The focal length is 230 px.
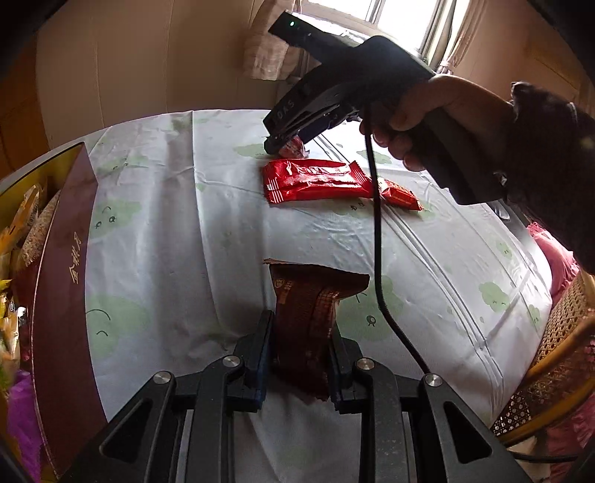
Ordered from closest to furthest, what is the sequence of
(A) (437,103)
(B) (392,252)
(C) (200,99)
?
(A) (437,103), (B) (392,252), (C) (200,99)

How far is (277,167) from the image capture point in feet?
0.70

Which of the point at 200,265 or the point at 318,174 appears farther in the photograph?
the point at 318,174

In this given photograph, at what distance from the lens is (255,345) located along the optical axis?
8.5 cm

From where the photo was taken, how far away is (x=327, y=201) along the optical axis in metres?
0.21

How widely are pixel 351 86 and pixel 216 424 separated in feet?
0.56

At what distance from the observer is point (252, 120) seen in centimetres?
31.5

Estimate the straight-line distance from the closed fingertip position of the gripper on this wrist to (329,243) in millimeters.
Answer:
72

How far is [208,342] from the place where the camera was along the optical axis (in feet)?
0.37

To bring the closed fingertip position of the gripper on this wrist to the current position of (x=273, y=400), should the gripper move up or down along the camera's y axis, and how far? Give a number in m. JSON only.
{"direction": "down", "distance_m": 0.037}

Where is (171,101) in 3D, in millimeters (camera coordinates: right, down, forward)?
(-651, -833, 855)

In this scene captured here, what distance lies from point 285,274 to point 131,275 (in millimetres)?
107

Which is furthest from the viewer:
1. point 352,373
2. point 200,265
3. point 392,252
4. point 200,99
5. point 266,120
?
point 200,99

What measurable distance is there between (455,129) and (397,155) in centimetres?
5.3

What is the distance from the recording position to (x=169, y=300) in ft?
0.40

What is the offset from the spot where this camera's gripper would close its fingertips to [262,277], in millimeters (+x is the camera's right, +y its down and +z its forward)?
(-21, -23, 15)

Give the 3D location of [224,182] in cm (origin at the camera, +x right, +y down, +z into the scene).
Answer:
(-6.6, -7.1, 19.7)

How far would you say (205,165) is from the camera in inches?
8.29

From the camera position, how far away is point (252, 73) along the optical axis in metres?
0.75

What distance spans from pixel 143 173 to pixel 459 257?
0.36m

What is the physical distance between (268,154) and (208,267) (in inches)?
6.64

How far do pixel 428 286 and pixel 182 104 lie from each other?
132.3 cm

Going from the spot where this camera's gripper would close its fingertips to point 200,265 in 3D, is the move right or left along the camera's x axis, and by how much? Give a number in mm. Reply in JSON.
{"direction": "left", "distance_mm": 62}

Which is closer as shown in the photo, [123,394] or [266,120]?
[123,394]

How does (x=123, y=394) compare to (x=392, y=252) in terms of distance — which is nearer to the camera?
(x=123, y=394)

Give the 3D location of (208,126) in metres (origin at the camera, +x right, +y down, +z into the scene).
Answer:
(-0.127, -0.195, 0.276)

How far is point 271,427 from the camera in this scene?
0.09m
